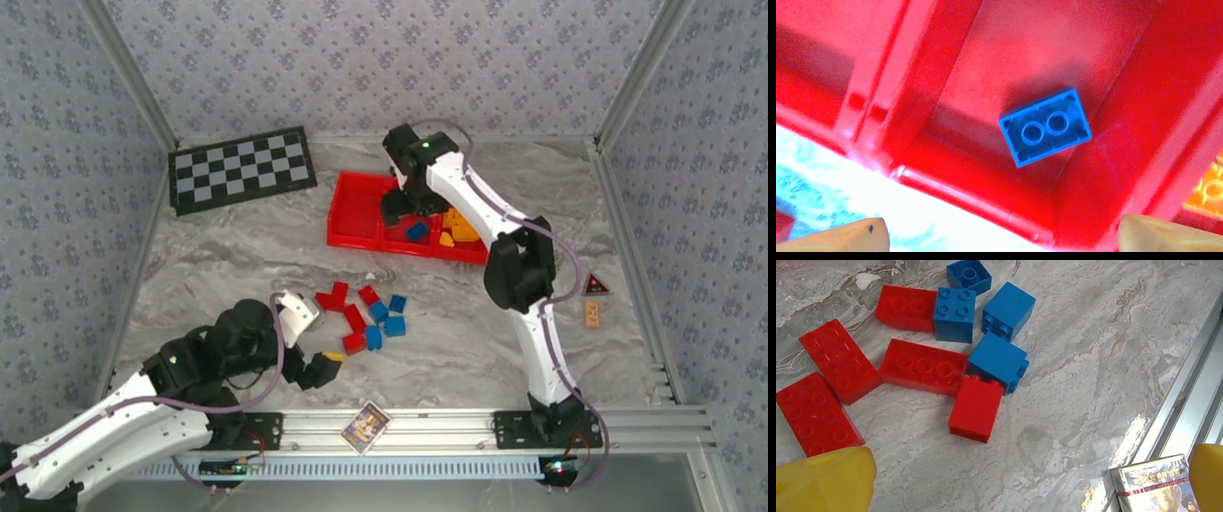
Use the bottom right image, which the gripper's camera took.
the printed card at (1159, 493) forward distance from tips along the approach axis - 10 centimetres
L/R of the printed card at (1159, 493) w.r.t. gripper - right
